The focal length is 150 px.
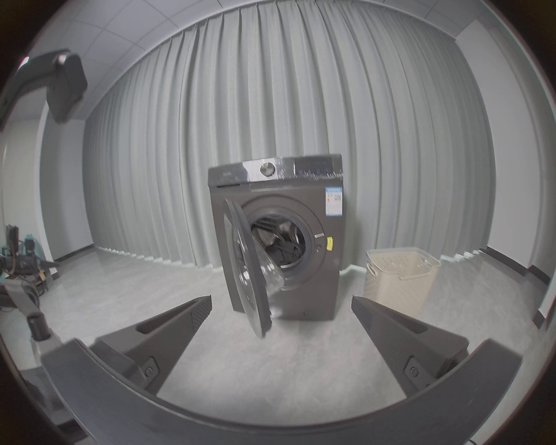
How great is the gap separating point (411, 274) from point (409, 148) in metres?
0.951

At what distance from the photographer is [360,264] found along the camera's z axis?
1193 mm

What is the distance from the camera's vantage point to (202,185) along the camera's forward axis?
1.210 m

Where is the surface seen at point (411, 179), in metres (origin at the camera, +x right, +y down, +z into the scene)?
(1.066, -0.345, 0.939)

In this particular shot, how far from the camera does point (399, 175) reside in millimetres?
945

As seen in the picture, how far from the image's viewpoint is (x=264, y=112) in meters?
0.991

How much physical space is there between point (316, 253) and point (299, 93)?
3.812 ft

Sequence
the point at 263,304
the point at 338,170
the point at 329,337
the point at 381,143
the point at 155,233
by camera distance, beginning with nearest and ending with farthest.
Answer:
the point at 263,304, the point at 338,170, the point at 329,337, the point at 381,143, the point at 155,233

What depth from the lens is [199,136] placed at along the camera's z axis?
110.9 centimetres

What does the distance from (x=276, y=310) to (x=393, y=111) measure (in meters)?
1.619

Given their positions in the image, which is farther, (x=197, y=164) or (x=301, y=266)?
(x=197, y=164)

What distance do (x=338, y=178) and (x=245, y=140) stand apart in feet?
2.845

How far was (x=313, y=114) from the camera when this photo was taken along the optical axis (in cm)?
93.8

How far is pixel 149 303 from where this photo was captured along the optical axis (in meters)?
0.842

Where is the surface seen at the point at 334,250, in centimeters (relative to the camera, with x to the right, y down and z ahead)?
(24.3, 12.2, 62.0)

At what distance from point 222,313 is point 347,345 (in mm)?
745

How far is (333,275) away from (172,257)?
1.673m

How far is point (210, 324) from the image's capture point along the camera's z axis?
74.2cm

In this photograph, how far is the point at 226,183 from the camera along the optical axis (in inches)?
24.80

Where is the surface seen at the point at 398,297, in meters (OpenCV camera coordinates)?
(0.594, 0.373, 0.576)

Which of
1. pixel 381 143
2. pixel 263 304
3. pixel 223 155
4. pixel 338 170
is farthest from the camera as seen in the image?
pixel 223 155

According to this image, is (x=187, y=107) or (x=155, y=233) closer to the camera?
(x=187, y=107)

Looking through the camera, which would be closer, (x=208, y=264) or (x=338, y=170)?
(x=338, y=170)
